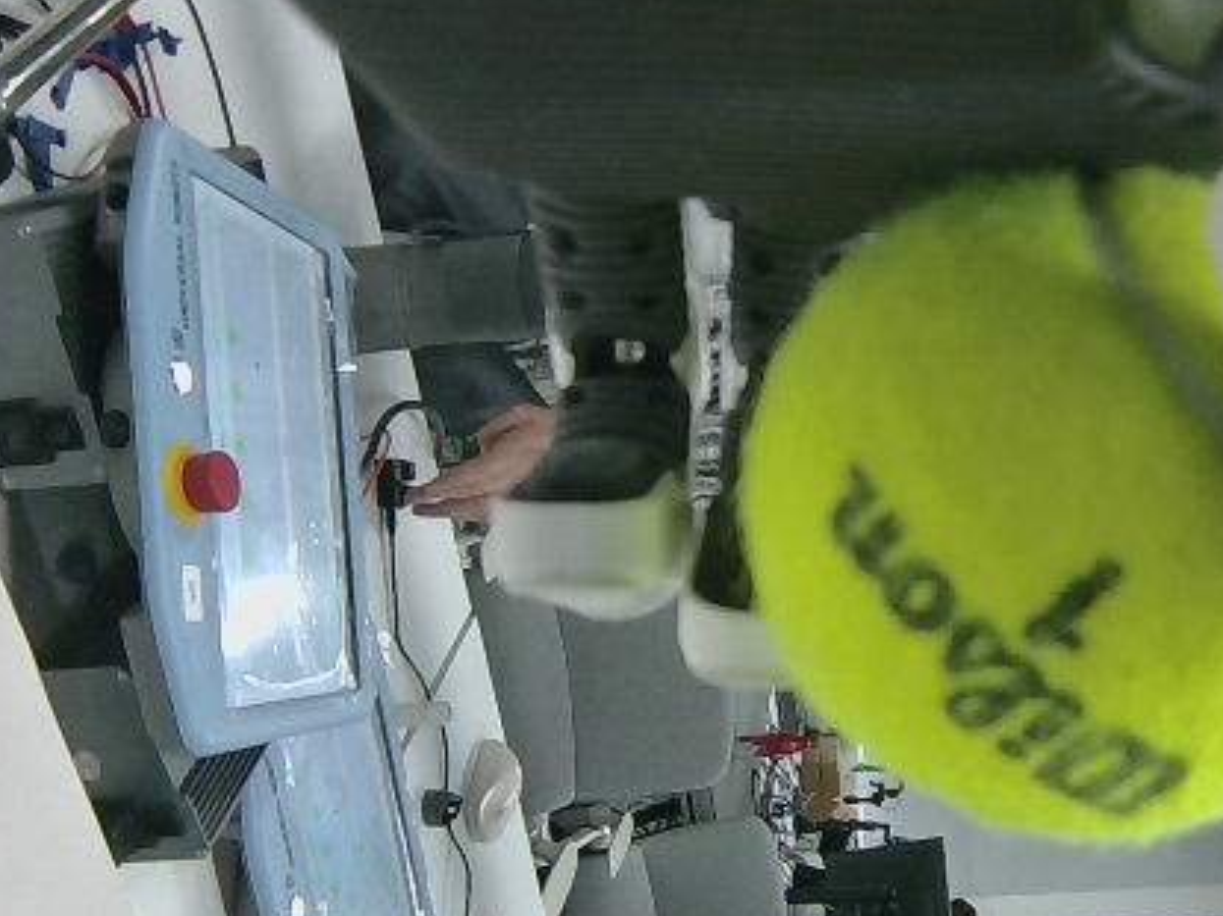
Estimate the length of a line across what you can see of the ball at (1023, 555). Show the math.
Physical size ≈ 5.4 cm
Opposite edges: (934, 198), (1095, 844)
Size in the image = √((1095 - 934)² + (844 - 198)²) = 666 px
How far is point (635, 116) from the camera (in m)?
0.093
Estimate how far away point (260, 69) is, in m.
0.953
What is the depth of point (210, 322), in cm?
67.2
